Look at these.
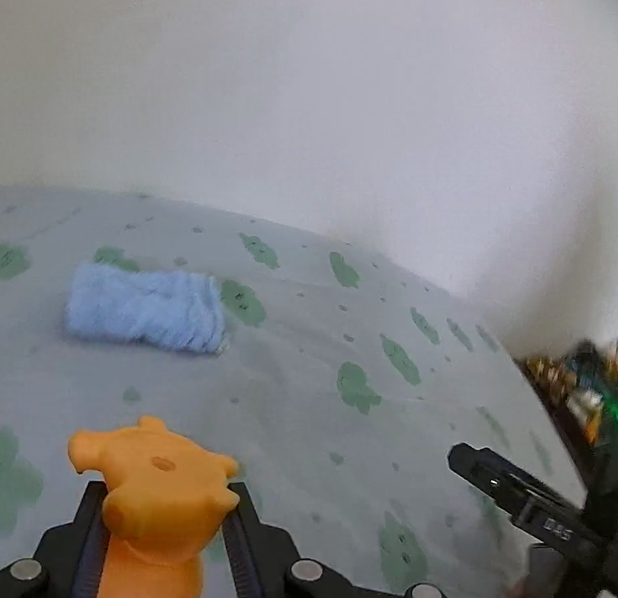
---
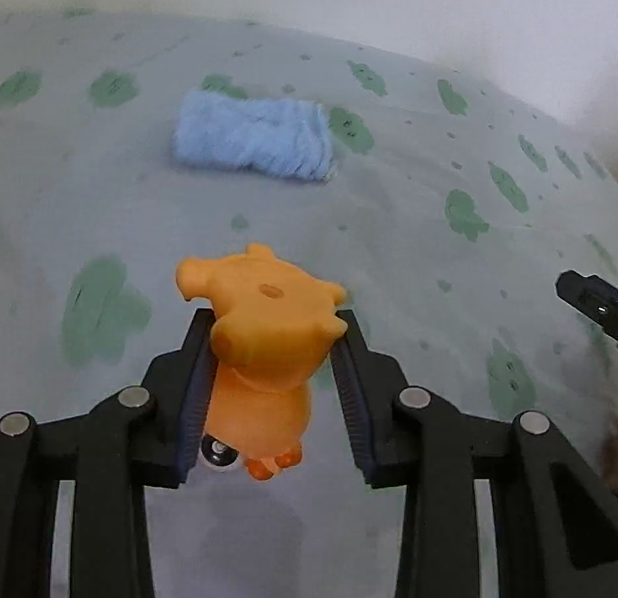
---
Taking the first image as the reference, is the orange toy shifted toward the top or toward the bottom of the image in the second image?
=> toward the top
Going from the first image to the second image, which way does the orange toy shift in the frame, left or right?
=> right
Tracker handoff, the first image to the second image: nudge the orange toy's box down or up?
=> up
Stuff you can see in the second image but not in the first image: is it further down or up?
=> down
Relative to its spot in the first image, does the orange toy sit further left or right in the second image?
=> right
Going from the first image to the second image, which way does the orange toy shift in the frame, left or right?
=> right
